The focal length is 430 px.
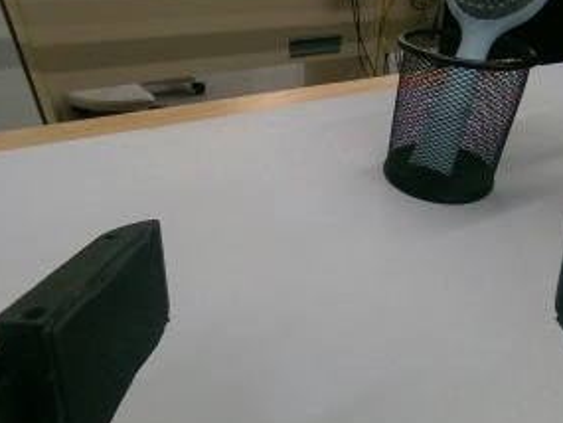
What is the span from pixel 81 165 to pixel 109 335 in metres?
0.302

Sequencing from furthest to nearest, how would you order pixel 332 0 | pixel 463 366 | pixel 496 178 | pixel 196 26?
pixel 332 0
pixel 196 26
pixel 496 178
pixel 463 366

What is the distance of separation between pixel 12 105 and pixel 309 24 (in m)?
0.945

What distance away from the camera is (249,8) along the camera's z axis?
138.0cm

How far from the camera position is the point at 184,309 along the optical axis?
21.9cm

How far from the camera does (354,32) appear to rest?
155.9cm

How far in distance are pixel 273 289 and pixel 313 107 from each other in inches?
10.17

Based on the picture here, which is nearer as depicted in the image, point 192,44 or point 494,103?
point 494,103

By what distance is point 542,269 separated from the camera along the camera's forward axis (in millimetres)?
235

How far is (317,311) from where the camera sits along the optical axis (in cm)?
21.4

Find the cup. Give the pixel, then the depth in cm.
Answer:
[447, 123], 26.6 cm

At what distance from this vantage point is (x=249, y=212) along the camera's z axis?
286 mm

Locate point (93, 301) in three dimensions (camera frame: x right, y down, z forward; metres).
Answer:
(-0.028, 0.014, 0.067)

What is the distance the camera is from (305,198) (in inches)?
11.77

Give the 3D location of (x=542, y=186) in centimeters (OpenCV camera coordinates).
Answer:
(19.7, -1.9, 30.9)

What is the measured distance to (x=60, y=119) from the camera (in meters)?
1.399

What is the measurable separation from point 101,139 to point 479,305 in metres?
0.321

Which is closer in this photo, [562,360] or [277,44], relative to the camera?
[562,360]
